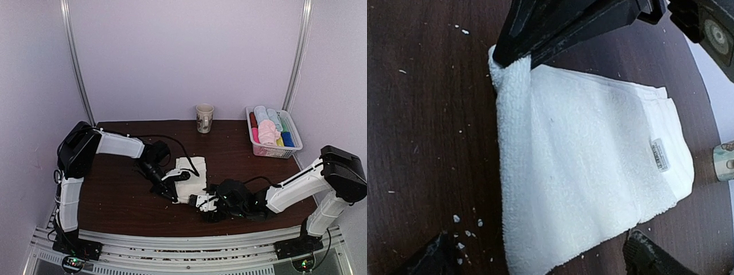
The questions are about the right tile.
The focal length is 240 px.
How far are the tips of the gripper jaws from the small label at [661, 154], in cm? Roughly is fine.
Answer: 17
